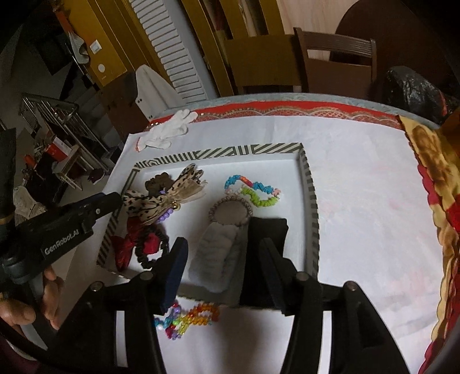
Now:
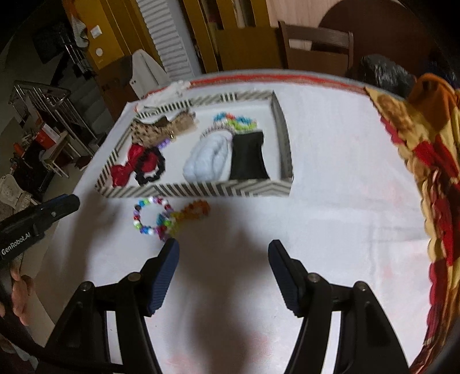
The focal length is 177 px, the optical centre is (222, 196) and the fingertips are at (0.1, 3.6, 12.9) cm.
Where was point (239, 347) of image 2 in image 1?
out of view
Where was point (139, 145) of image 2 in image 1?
[137, 219]
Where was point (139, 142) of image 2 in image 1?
[137, 216]
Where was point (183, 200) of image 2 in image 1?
[190, 299]
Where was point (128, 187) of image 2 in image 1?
[130, 269]
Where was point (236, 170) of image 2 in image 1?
[250, 286]
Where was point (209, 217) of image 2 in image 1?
[218, 321]
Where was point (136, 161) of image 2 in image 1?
[135, 238]
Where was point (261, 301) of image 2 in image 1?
out of view
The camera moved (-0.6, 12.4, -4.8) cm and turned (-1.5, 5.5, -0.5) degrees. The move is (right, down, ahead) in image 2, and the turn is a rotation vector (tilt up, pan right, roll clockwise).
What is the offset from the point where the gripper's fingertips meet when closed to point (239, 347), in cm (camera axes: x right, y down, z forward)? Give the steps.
In image 1: out of view, so can't triangulate
Depth ~ 13.9 cm
Right of the camera ~ 1.9 cm
Down from the camera ~ 16.4 cm
From the fingertips = (right, down, depth) - fingertips = (1.9, 16.4, 13.9) - (0.1, 3.6, 12.9) = (1.8, 12.8, 1.0) cm
If I closed now, would that point be between the fingertips? no
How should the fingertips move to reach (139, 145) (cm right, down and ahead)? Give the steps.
In image 1: (137, 219)
Lens distortion: too large to triangulate
Depth ~ 29.9 cm
Right of the camera ~ -15.7 cm
Down from the camera ~ -9.8 cm
From the fingertips = (right, down, depth) - fingertips = (-15.7, -9.8, 29.9) - (0.1, 3.6, 12.9) = (-15.8, -13.4, 17.0) cm
If I closed now, would that point be between the fingertips? no
